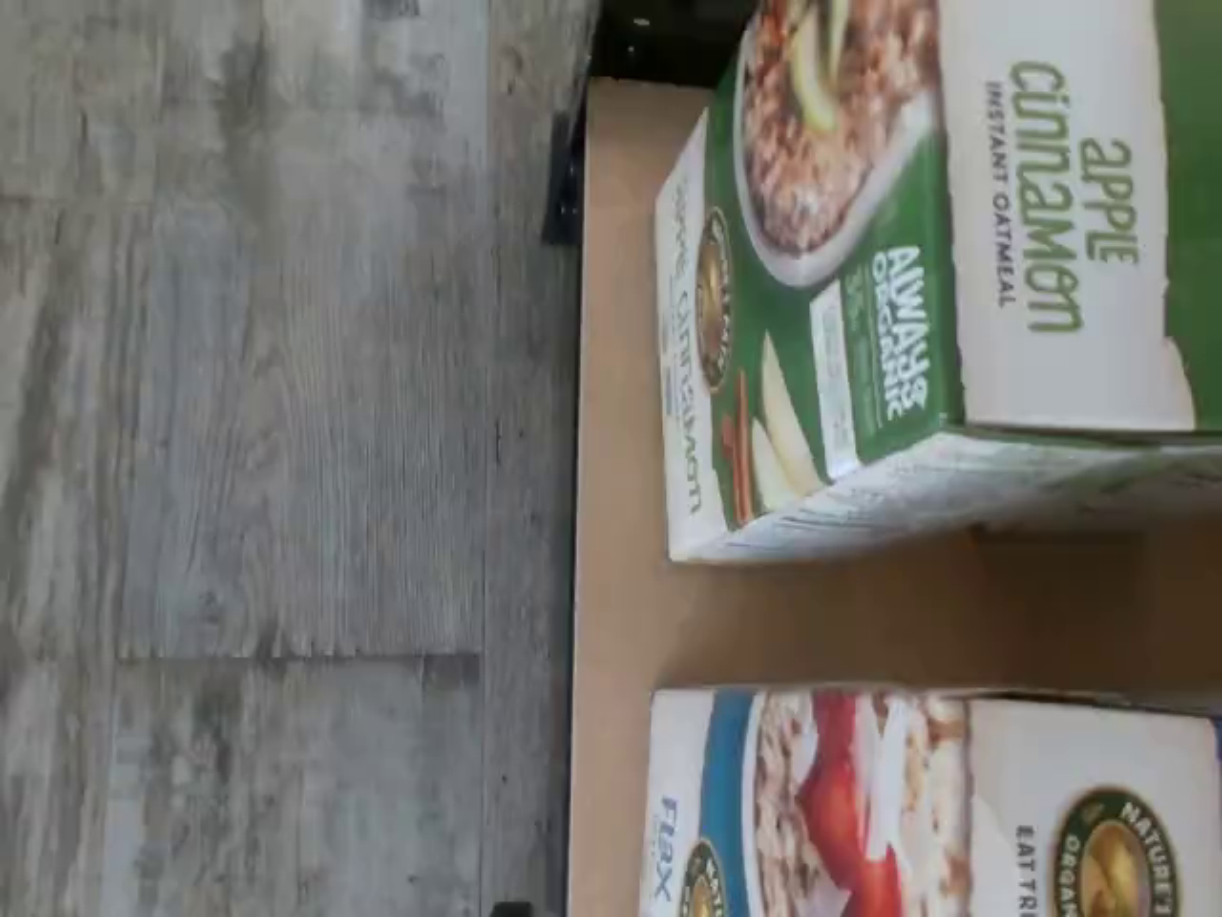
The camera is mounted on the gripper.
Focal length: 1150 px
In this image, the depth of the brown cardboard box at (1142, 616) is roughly 398 mm.
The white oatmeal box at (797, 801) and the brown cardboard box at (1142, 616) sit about 219 mm from each other.
